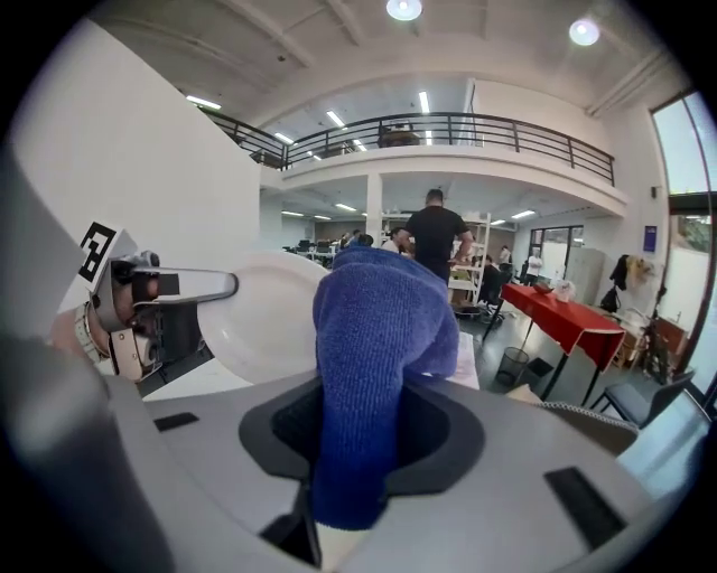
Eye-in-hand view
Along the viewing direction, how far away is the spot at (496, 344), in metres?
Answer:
1.59 metres.
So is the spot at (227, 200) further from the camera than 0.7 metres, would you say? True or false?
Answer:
True.
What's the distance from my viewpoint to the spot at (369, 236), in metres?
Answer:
2.42 metres.
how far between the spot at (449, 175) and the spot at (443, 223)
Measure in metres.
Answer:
1.91 metres.
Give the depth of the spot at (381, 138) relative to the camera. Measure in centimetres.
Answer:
281 centimetres.
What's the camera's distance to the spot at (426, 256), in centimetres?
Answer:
153 centimetres.
